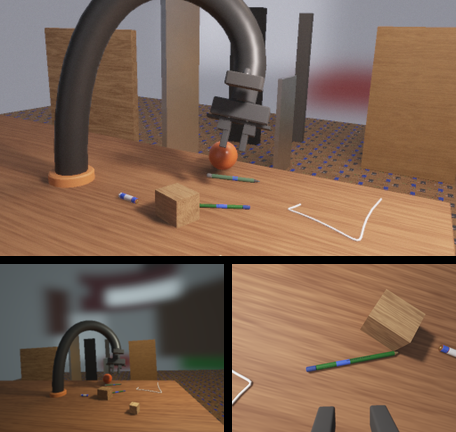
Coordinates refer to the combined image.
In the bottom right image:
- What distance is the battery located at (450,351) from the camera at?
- From the viewpoint of this photo, the battery located at (450,351) is 23.0 cm away.
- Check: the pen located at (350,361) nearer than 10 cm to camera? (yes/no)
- no
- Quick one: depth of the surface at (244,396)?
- Along the camera's viewing axis, the surface at (244,396) is 19.0 cm out.
